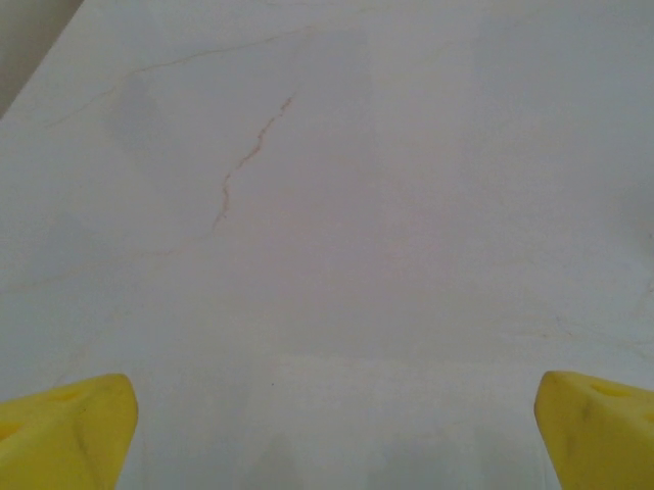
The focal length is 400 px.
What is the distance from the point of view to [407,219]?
0.177 metres

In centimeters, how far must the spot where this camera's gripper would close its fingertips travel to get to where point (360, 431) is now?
5.4

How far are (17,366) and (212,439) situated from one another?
0.098m

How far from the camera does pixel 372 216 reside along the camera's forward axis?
181 mm

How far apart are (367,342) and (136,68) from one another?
24.3 centimetres

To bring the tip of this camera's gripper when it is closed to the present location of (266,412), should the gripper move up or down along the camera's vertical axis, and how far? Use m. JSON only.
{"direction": "down", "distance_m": 0.027}

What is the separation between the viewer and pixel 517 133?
19.1 centimetres

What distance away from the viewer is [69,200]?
0.217 meters

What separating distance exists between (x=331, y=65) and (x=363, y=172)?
8.5 centimetres

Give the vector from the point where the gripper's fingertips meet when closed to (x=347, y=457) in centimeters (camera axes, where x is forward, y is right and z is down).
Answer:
(4.0, 0.5, 3.7)

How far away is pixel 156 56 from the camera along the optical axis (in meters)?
0.273

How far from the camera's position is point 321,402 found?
0.144 m

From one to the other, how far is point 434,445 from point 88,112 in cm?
27.0

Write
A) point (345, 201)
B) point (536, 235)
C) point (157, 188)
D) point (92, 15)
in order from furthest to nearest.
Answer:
point (92, 15), point (157, 188), point (345, 201), point (536, 235)

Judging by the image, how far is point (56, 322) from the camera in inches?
7.09

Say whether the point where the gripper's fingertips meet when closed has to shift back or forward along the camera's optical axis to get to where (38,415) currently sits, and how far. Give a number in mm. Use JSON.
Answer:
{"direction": "back", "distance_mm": 22}

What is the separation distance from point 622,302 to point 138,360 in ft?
0.617

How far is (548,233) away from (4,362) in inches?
9.38

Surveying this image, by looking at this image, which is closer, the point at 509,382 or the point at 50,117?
the point at 509,382

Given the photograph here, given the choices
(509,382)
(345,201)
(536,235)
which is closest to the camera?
(509,382)

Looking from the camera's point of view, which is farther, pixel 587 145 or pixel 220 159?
pixel 220 159

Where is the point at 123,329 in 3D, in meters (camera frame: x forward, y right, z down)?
(0.173, -0.088, 0.037)

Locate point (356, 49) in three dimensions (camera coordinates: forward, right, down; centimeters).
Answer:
(24.2, 1.7, -11.8)

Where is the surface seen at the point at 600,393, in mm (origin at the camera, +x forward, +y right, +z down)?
(78, 53, 29)

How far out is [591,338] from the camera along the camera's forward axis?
0.460 feet

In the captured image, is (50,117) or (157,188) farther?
(50,117)

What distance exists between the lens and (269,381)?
15.1cm
